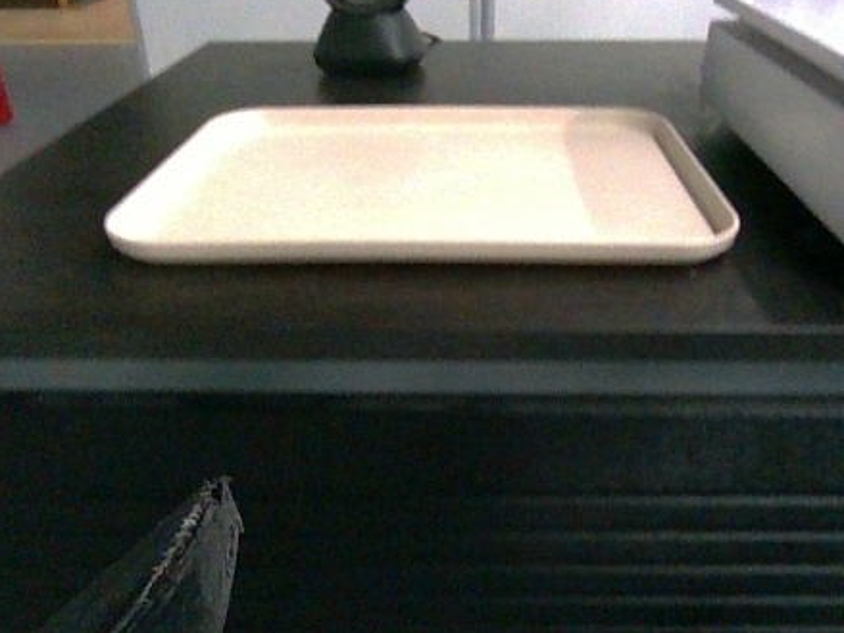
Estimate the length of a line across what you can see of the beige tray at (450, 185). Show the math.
True size: about 30.8 cm
Edge pixels: (139, 185), (714, 185)
Apparent size = 714 - 139 = 575 px
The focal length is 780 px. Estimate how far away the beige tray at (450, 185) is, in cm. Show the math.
Distance = focal length * true size / apparent size = 780 * 30.8 / 575 = 41.8 cm
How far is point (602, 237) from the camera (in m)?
0.356
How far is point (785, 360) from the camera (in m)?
0.310
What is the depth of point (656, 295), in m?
0.335
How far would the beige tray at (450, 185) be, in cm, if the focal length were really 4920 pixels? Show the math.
Distance = focal length * true size / apparent size = 4920 * 30.8 / 575 = 263.5 cm
